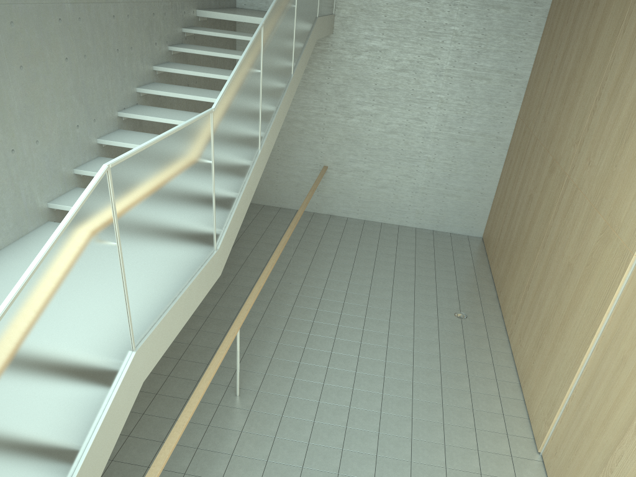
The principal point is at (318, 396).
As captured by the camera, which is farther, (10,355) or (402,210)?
(402,210)

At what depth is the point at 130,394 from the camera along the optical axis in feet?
9.94

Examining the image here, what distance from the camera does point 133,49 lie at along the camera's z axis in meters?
5.44

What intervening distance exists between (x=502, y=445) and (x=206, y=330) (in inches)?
142

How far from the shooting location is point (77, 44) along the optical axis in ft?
14.8

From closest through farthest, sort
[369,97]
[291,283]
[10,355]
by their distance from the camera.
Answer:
[10,355]
[291,283]
[369,97]

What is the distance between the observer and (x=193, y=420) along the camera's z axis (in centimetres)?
506

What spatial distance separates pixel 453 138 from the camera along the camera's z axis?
8.90m

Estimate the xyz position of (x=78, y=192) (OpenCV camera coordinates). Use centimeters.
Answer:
(-216, -184, 475)

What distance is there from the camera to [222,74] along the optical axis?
5917 millimetres

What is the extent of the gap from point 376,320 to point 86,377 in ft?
16.0

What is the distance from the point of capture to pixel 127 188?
8.62 feet

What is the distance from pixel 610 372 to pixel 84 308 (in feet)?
12.1

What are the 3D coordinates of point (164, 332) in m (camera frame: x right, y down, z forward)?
(-0.99, -0.41, 3.40)

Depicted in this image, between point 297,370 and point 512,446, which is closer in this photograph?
point 512,446

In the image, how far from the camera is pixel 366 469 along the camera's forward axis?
4.76m

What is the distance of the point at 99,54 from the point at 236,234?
7.03ft

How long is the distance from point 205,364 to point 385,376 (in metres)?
2.01

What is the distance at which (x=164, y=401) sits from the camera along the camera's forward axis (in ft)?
17.2

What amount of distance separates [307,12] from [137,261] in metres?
5.06

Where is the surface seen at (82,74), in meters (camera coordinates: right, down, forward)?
(-2.08, -2.84, 4.66)

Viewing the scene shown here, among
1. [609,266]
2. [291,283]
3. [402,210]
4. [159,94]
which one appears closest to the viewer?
[609,266]

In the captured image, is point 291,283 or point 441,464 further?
point 291,283
